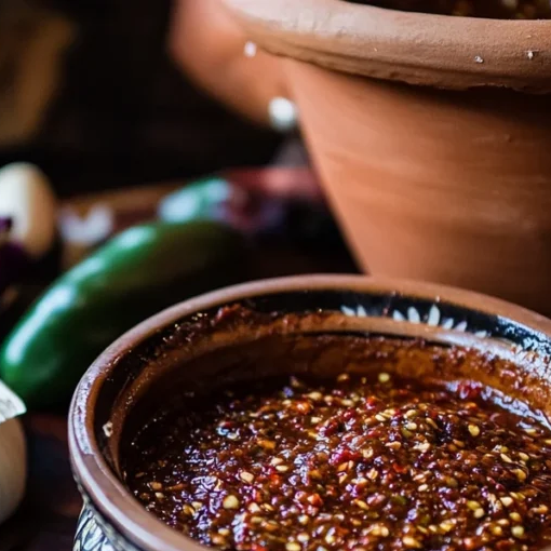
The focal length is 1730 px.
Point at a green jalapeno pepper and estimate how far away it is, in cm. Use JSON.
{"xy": [112, 303], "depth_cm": 48.4}
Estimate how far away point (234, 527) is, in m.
0.35
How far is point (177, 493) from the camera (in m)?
0.37
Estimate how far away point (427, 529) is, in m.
0.35
